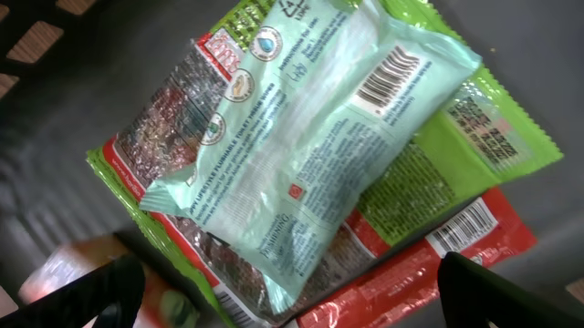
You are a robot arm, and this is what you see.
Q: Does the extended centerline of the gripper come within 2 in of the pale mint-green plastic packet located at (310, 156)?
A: yes
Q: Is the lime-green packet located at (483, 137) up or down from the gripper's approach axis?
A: In the gripper's frame, pointing straight at the lime-green packet located at (483, 137) requires the gripper to move up.
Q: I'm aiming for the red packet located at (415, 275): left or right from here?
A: To reach the red packet located at (415, 275), the hand has to go right.
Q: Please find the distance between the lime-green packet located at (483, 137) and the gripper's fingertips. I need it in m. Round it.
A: The gap between the jaw tips and the lime-green packet located at (483, 137) is about 0.09 m.
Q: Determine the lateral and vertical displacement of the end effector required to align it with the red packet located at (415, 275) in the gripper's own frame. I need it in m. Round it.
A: In gripper coordinates, pointing the fingers straight at the red packet located at (415, 275) calls for a shift of 0.06 m to the right and 0.04 m down.
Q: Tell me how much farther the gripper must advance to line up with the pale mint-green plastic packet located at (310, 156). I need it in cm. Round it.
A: The along-axis distance from the fingertips to the pale mint-green plastic packet located at (310, 156) works out to 3 cm.
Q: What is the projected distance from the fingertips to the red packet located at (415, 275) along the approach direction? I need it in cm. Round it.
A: The forward offset of the red packet located at (415, 275) from the gripper's fingertips along the approach axis is 4 cm.
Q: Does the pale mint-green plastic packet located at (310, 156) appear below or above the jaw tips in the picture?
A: In the picture, the pale mint-green plastic packet located at (310, 156) is above the jaw tips.
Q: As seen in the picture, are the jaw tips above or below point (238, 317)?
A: The jaw tips appear above point (238, 317) in the picture.
